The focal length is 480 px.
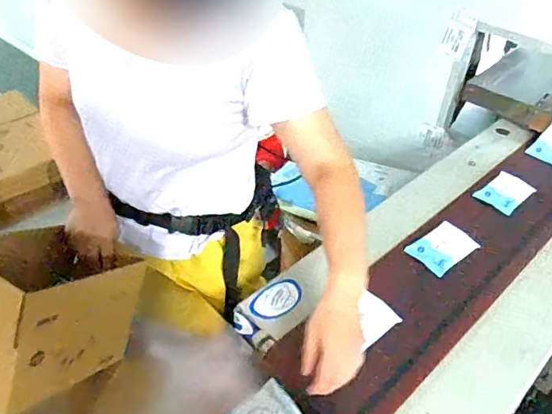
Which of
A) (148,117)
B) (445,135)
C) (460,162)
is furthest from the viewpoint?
(445,135)

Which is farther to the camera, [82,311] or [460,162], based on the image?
[460,162]

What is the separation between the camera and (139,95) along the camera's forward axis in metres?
0.754

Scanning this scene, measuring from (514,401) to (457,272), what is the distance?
10.38 inches

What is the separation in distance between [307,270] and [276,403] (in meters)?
0.262

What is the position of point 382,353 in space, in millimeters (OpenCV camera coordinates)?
(182, 250, 804)

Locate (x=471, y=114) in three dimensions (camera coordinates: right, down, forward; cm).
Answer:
(65.4, -31.1, 160.1)

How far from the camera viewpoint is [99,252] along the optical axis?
80.5cm

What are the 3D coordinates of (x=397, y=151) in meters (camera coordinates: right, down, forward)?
(0.459, -0.208, 1.795)

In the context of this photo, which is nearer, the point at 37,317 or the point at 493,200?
the point at 37,317

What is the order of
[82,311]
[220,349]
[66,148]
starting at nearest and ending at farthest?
[82,311]
[66,148]
[220,349]

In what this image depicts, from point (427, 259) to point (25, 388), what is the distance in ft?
2.335

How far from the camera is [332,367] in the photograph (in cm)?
62.4

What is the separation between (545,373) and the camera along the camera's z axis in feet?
5.248

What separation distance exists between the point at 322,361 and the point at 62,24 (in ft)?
2.105

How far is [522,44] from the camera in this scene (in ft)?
6.379

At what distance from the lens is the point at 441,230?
3.241 ft

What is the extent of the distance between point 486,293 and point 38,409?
0.760 m

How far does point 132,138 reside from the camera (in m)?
0.780

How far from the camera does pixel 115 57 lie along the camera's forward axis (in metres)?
0.744

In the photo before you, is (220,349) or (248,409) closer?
(248,409)

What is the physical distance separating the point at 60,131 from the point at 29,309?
36.4cm

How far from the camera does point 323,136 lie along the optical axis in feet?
2.368
